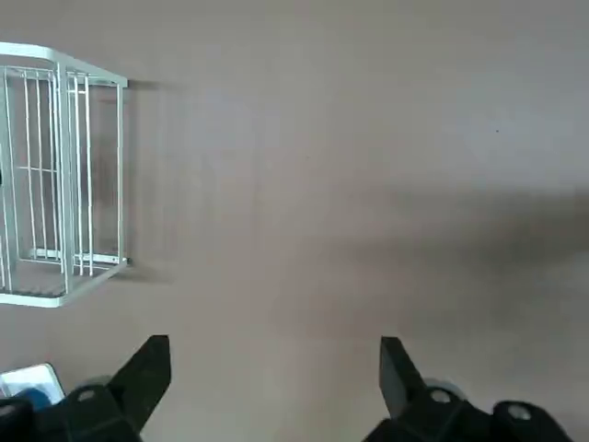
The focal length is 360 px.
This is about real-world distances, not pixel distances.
d(pixel (x=528, y=153), pixel (x=41, y=393)): 97.9 centimetres
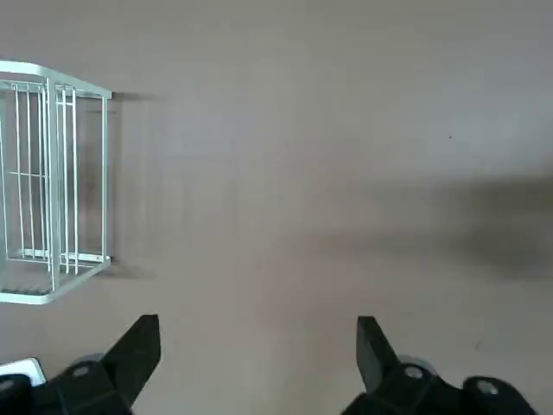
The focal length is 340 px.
d(pixel (x=308, y=97), pixel (x=327, y=143)): 8.4 centimetres
